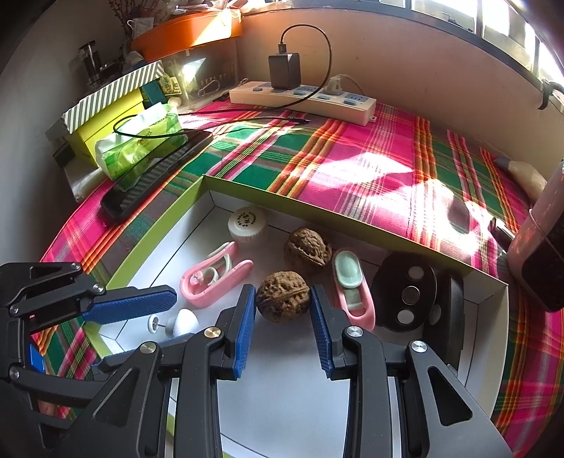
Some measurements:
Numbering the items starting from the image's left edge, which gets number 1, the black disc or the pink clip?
the pink clip
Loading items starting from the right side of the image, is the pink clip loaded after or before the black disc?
after
